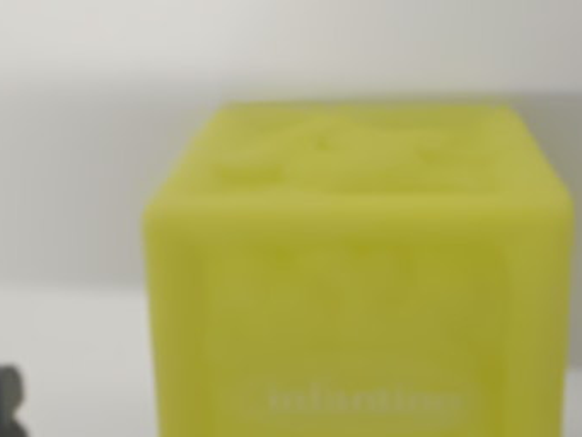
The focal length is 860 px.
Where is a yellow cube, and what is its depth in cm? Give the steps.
Position in the image: (360, 262)
Edge pixels: (154, 338), (565, 338)
Apparent span = 565 − 154 = 411 px
True span ≈ 5.2 cm
Depth = focal length × true span / apparent span = 860 × 5.2 / 411 = 10.9 cm
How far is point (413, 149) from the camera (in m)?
0.13
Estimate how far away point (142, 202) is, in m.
0.16
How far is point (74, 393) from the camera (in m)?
0.17
